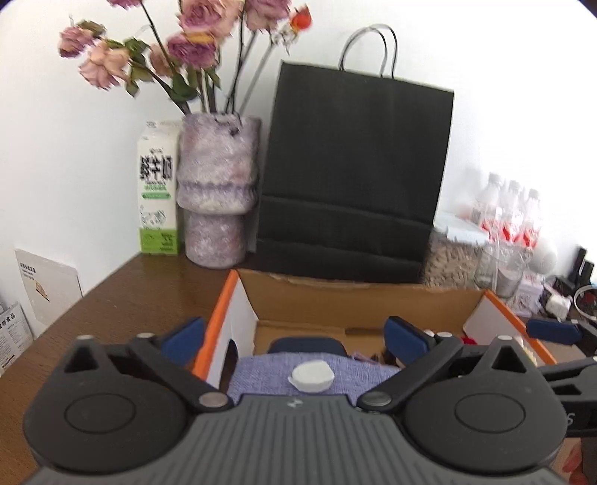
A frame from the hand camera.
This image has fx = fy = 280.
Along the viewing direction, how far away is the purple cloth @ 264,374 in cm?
19.2
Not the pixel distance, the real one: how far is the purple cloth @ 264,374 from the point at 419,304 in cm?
21.5
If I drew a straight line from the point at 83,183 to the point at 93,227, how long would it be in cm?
11.6
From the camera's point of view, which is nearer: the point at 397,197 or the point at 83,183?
point at 397,197
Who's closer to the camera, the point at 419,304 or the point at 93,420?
point at 93,420
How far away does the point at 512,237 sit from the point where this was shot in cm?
42.5
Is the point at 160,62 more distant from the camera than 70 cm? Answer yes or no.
no
